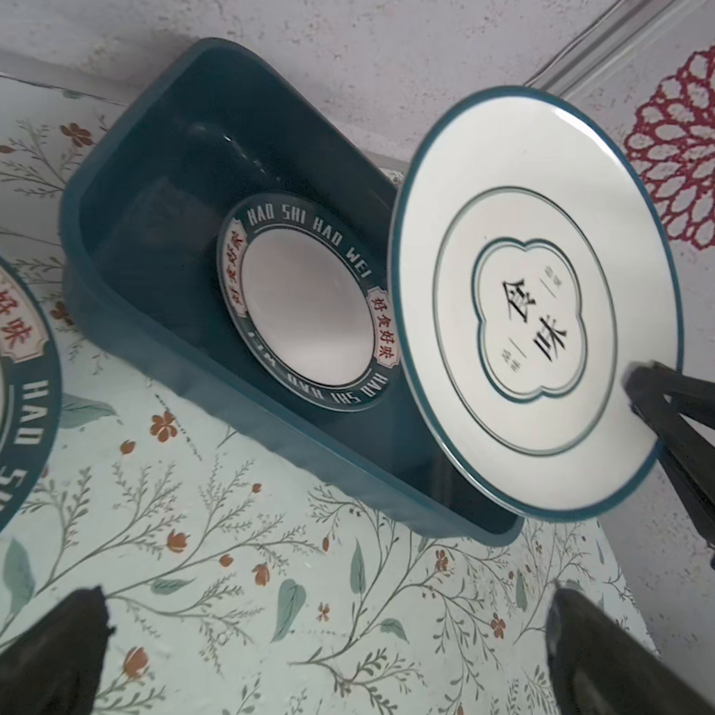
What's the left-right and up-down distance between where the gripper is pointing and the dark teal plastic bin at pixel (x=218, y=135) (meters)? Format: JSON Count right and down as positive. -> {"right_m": -0.081, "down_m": -0.063}
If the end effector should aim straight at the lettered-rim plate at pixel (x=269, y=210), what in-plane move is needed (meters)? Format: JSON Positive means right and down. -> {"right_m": -0.040, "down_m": -0.012}
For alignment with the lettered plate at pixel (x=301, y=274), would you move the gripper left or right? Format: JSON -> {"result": "left"}
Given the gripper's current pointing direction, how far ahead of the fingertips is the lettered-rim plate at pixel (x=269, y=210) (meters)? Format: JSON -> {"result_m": 0.321}
